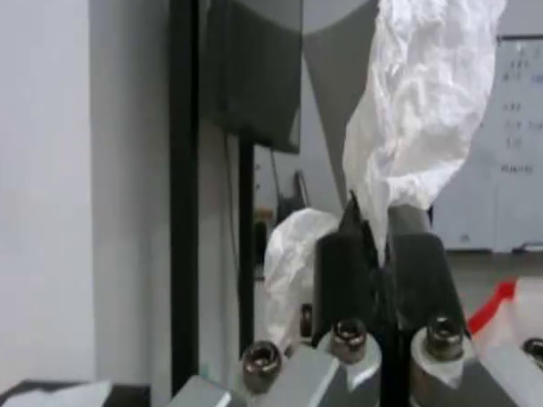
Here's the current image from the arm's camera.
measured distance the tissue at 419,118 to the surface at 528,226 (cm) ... 274
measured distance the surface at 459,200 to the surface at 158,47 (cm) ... 211
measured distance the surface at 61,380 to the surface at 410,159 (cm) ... 71
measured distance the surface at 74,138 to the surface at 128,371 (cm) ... 32
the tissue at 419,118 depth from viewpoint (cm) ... 13
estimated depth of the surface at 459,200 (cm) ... 249
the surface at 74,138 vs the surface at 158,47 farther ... surface at 158,47
